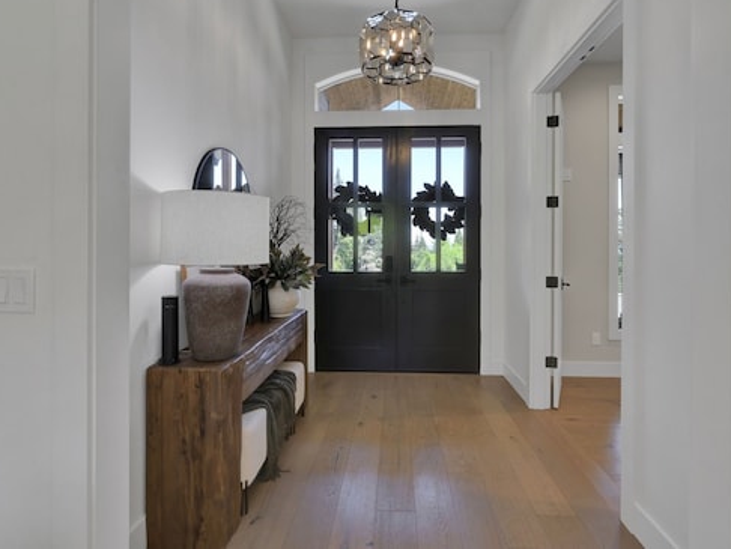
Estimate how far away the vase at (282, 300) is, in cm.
296.1
